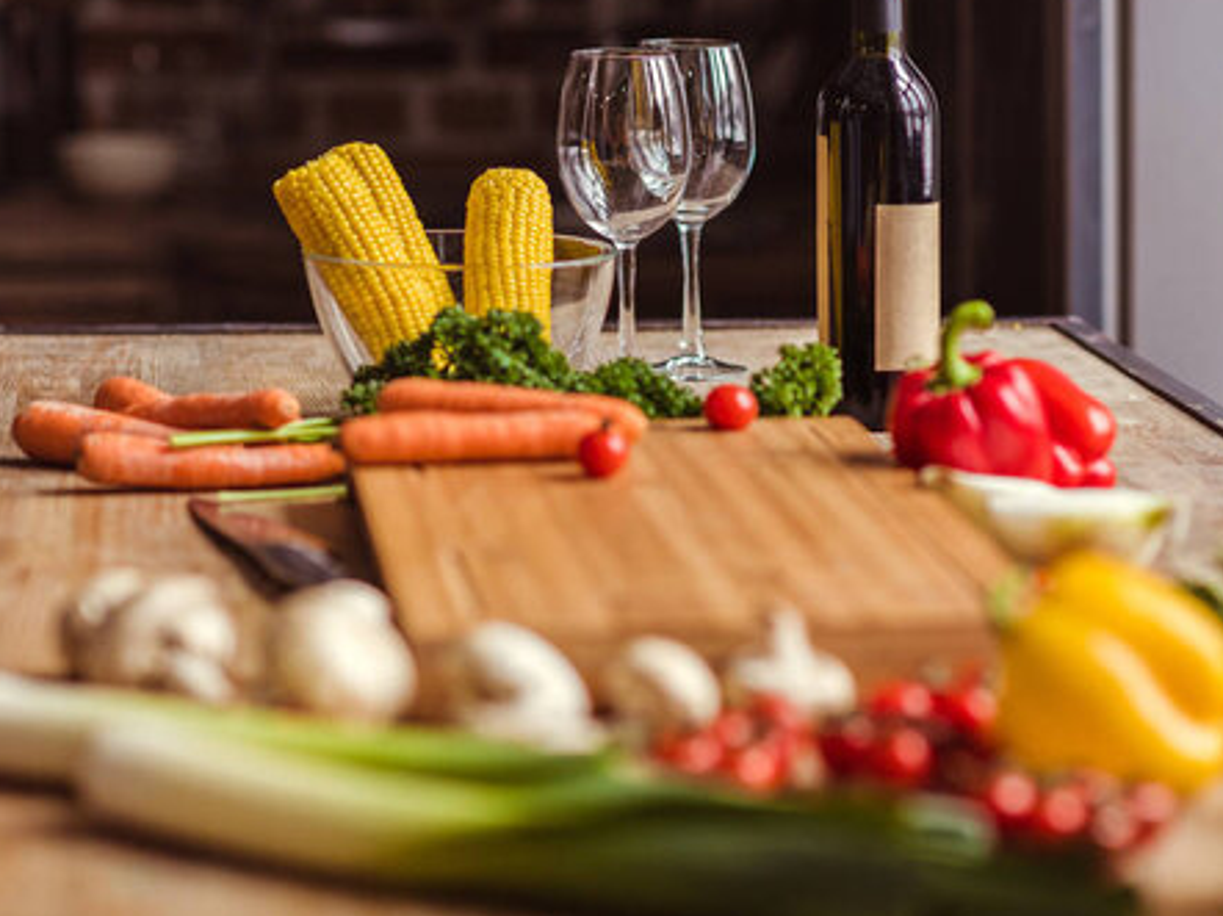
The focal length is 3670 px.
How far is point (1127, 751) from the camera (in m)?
1.471
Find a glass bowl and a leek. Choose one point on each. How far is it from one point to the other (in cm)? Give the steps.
Glass bowl: pixel (565, 291), depth ≈ 217.3 cm
Leek: pixel (552, 831), depth ≈ 140.9 cm
Difference across the image ≈ 24.9 cm
Depth difference = 217.3 - 140.9 = 76.4 cm
Straight-line distance = sqrt(difference across the image^2 + depth difference^2) = sqrt(24.9^2 + 76.4^2) = 80.4 cm
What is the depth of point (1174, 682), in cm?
148.1
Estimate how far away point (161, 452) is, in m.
1.973
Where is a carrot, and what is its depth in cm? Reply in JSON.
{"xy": [504, 402], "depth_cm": 196.6}
